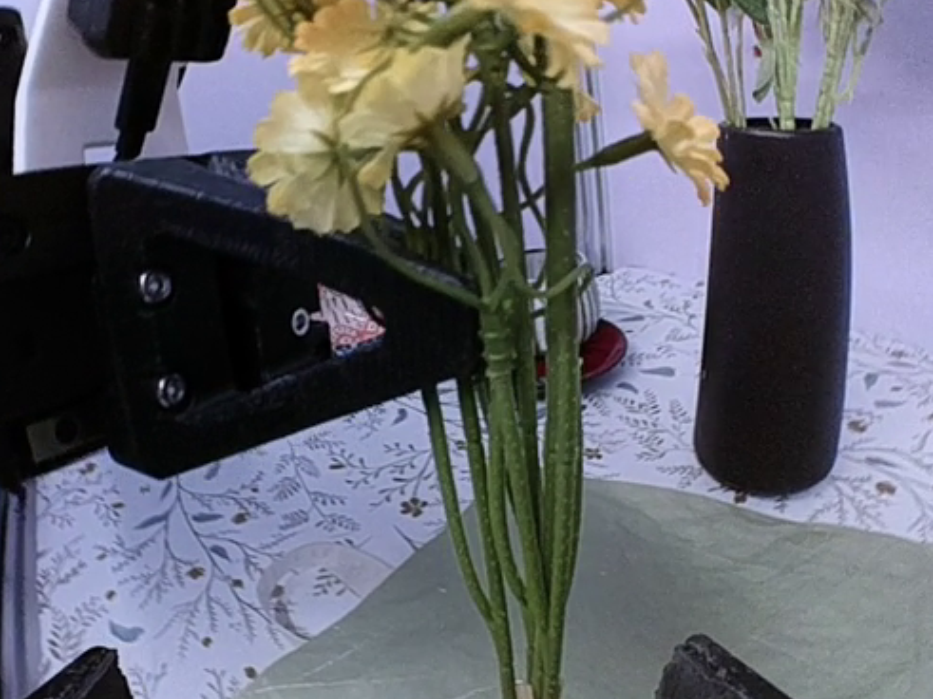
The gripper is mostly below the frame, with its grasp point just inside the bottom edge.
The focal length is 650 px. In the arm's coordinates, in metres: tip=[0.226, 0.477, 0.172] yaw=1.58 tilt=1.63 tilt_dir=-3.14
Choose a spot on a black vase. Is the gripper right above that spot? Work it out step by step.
Black vase: pixel (776, 339)
Going straight down, the gripper lands: below the image
Error right in the image ≈ 0.199 m
Error up in the image ≈ 0.218 m
Image right, in the arm's axes = (cos(yaw), sin(yaw)) = (cos(1.58), sin(1.58)) = (-0.009, 1.000)
Image up, in the arm's axes = (-sin(yaw), cos(yaw)) = (-1.000, -0.009)
Move = error right × image right + error up × image up = 0.199 × (-0.009, 1.000) + 0.218 × (-1.000, -0.009) = (-0.220, 0.197) m
Goal = tip + move = (0.226, 0.477) + (-0.220, 0.197) = (0.006, 0.674) m
Length of the move = √((-0.220)² + 0.197²) = 0.295 m
Lined up (within 0.02 m)? 0.295 ≥ 0.02, so no
